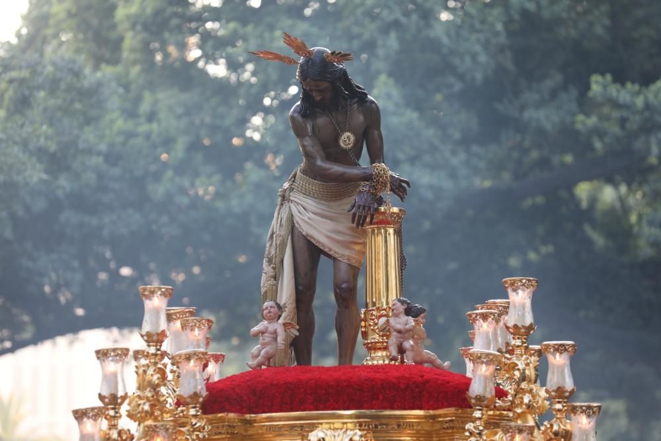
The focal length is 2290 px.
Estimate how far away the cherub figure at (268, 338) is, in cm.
1201.6
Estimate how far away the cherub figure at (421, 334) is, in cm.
1177.3
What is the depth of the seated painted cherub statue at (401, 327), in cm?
1161.7
